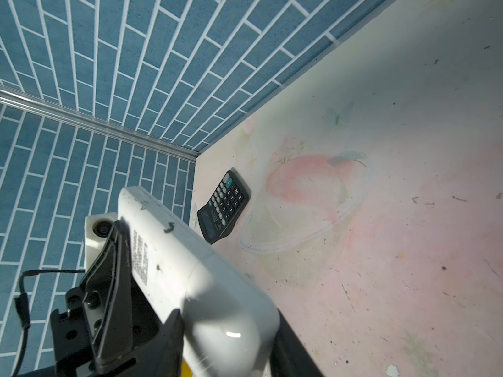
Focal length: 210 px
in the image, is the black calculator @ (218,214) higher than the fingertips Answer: yes
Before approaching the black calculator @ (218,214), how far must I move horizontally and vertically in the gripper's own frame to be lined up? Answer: left: 5 mm, down: 175 mm
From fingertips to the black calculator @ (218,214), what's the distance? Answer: 415 mm
